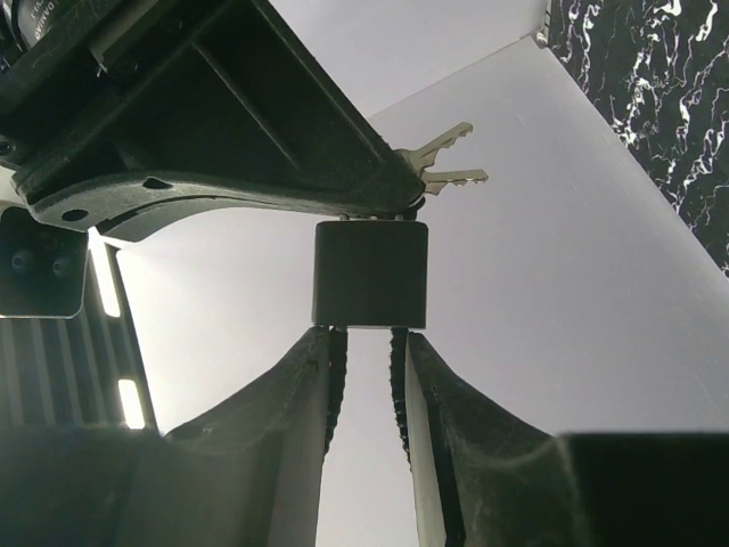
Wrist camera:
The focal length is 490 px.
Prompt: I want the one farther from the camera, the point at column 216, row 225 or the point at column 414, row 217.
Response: It would be the point at column 216, row 225.

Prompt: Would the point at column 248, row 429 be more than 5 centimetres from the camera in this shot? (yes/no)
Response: yes

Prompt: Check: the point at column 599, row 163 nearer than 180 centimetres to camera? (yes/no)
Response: yes

